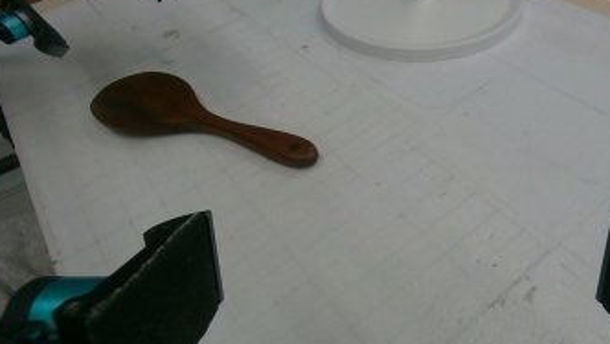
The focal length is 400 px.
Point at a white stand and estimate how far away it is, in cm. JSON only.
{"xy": [405, 24], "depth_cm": 38.4}
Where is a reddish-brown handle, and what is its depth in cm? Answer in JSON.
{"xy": [280, 146], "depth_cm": 29.0}
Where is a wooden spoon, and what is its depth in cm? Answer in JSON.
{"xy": [147, 103], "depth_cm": 33.2}
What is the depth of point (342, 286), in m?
0.23
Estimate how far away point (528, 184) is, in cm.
26.5
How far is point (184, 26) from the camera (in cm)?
43.6
